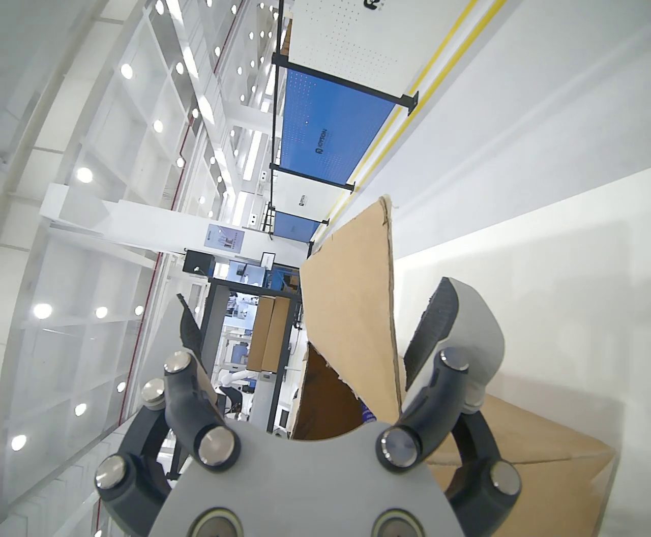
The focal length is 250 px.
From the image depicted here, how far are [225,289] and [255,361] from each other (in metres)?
0.336

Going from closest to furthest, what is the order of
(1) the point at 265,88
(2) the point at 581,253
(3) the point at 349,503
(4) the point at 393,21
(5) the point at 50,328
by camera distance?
(3) the point at 349,503, (2) the point at 581,253, (4) the point at 393,21, (5) the point at 50,328, (1) the point at 265,88

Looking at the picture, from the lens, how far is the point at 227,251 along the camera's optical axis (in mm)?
3974

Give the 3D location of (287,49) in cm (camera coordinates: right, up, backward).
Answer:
(-24.9, 162.4, -164.6)

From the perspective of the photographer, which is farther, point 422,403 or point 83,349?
point 83,349

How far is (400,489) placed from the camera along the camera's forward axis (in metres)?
0.058

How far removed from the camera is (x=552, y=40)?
2.713 feet

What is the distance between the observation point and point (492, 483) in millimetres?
62

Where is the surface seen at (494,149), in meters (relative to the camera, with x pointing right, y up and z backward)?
(0.801, 0.587, -1.088)

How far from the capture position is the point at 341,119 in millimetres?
2170

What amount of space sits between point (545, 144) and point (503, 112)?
1.138 feet

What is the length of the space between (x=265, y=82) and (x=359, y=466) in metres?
7.649

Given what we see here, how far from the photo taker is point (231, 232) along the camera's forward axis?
13.119ft

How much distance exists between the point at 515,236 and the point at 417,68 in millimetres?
2055

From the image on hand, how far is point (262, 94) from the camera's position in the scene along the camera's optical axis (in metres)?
5.833

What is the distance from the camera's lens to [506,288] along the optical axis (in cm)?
25.5

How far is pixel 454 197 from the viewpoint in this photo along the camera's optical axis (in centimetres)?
132.4

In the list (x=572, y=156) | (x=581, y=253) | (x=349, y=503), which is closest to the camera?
(x=349, y=503)

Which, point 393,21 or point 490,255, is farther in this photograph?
point 393,21

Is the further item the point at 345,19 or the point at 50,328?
the point at 50,328

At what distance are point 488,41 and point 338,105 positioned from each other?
1.149m

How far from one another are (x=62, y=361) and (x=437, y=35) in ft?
18.983

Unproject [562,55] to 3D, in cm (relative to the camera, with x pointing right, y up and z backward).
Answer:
(90.2, 83.2, -78.6)
